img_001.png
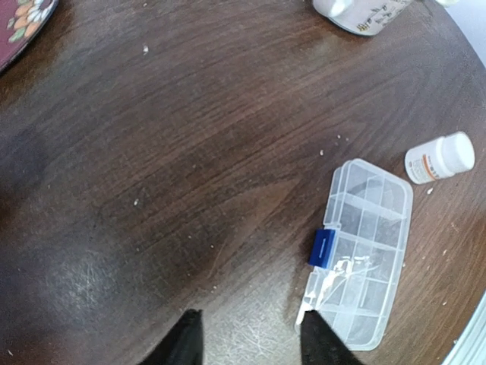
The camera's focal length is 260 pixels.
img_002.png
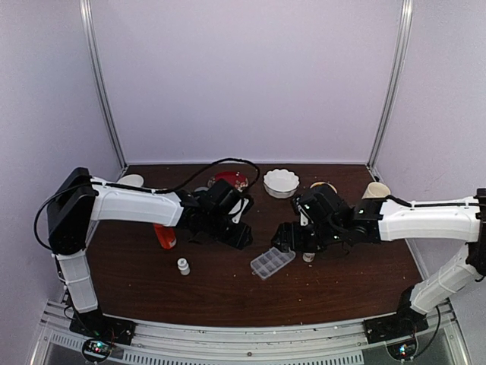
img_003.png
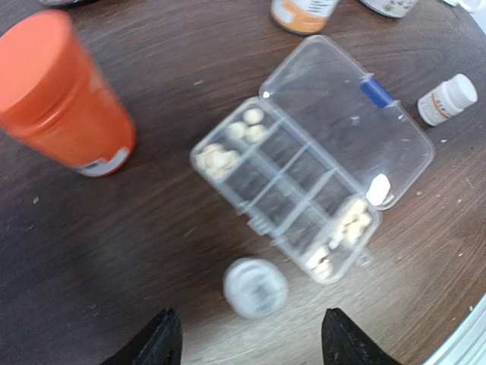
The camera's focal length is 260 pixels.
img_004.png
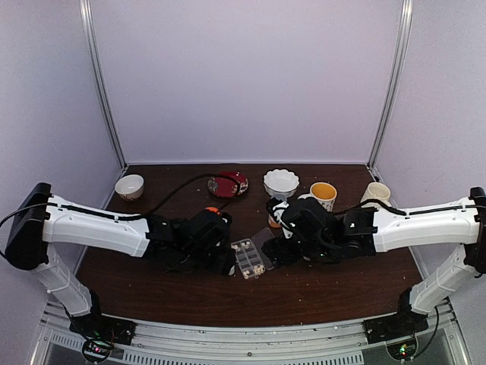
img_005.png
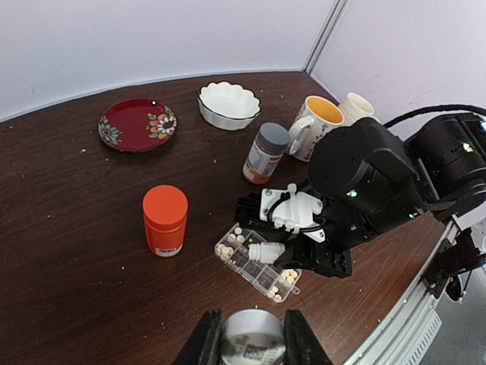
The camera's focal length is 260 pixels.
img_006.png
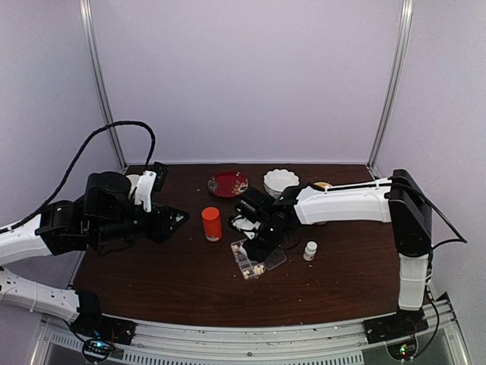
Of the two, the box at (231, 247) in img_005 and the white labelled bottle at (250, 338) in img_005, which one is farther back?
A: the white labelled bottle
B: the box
B
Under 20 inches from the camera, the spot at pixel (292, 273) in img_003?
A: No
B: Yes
B
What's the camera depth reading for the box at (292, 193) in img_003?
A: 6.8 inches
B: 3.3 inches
A
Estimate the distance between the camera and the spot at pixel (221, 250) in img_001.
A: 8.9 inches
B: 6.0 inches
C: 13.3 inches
B
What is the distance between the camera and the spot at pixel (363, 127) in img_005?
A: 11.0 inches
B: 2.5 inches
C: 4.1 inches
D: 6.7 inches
D
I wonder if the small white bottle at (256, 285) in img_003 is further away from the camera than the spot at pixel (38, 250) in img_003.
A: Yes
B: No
B
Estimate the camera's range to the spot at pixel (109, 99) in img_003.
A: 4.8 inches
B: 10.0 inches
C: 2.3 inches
A
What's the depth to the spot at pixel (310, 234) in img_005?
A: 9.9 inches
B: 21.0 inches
A
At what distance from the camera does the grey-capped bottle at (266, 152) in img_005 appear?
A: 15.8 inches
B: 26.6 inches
A
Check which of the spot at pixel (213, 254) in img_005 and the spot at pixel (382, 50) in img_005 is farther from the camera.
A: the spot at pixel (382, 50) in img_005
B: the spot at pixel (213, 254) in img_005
A
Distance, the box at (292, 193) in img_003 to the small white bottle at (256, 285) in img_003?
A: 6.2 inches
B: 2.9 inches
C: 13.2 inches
B
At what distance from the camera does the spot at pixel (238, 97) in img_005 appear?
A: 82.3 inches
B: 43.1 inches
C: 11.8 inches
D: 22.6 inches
D
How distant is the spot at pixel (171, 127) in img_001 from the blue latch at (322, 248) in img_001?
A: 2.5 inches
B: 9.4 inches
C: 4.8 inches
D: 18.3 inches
C
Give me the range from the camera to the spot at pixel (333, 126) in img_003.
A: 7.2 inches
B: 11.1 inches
A
